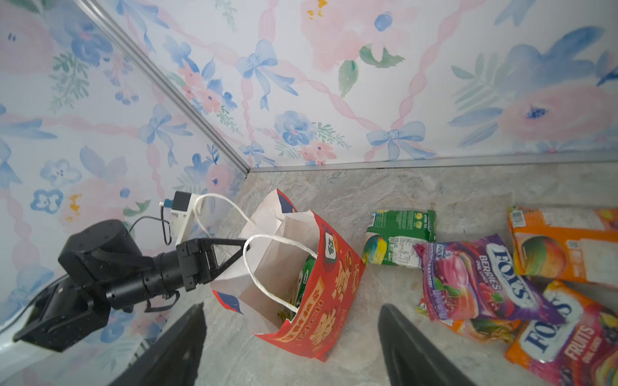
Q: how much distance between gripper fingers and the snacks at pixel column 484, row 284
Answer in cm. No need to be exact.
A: ~39 centimeters
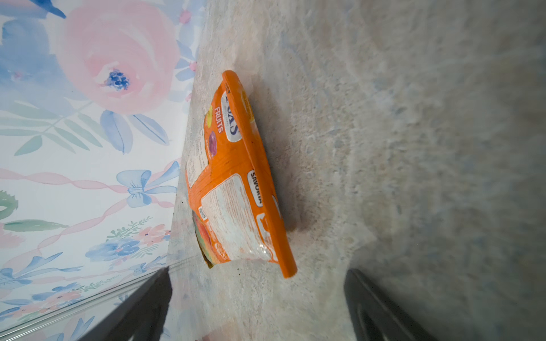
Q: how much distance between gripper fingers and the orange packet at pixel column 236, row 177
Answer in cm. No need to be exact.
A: ~6 centimeters
